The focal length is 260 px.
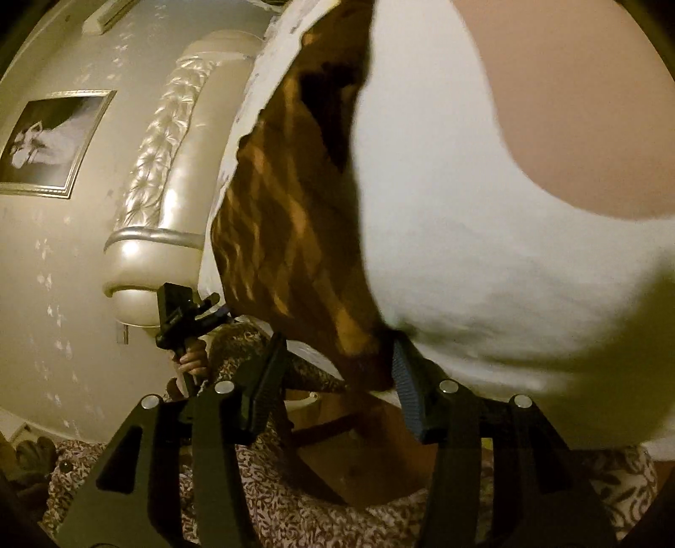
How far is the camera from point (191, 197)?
1060 millimetres

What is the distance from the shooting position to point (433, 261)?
0.077m

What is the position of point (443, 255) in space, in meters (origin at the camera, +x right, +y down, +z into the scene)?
(0.033, -0.006, 0.074)

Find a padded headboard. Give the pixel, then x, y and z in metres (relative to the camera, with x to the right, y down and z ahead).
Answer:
(169, 169), at (-0.841, -0.527, 1.038)

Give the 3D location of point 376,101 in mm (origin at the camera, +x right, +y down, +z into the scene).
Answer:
(21, -89, 112)

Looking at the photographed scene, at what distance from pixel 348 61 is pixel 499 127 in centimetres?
11.8

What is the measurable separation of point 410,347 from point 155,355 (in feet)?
5.210

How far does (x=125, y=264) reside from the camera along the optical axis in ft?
3.018

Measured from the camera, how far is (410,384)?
7.9cm

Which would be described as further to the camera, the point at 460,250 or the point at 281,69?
the point at 281,69

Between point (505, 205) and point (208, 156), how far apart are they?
1.367 metres

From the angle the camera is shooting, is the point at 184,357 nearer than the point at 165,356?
Yes

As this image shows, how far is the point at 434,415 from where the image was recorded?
0.064 metres

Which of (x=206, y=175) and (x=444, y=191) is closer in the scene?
(x=444, y=191)

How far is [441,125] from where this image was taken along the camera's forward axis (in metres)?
0.077

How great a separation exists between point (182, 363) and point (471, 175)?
0.482 m

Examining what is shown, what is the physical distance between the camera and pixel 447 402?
0.214 ft

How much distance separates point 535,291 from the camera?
1.89 inches
